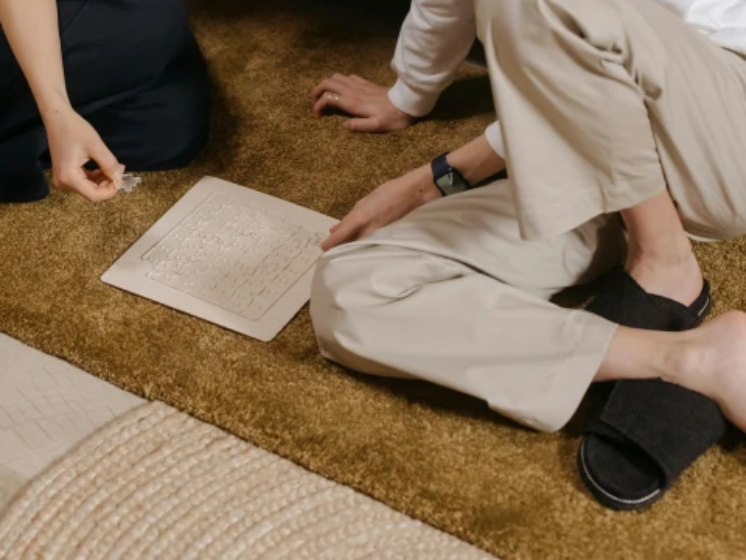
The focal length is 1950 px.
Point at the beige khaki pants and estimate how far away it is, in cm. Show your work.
Position in the image: (558, 193)
Edge pixels: (386, 375), (703, 39)
Size in the image = √((703 − 386)² + (375 − 39)²) = 462 px
Physical size ≈ 50.9 cm
Depth = focal length × physical size ÷ size in the image = 1950 × 50.9 ÷ 462 = 214.8 cm
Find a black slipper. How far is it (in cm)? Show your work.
Position in the image: (645, 409)
Edge pixels: (633, 509), (655, 297)
Size in the image = √((655 − 633)² + (509 − 297)²) = 213 px
Physical size ≈ 23.1 cm
Depth = focal length × physical size ÷ size in the image = 1950 × 23.1 ÷ 213 = 211.5 cm
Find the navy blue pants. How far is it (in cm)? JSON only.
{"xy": [95, 44], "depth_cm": 252.1}
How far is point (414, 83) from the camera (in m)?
2.604
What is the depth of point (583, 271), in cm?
232.2
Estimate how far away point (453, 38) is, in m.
2.537
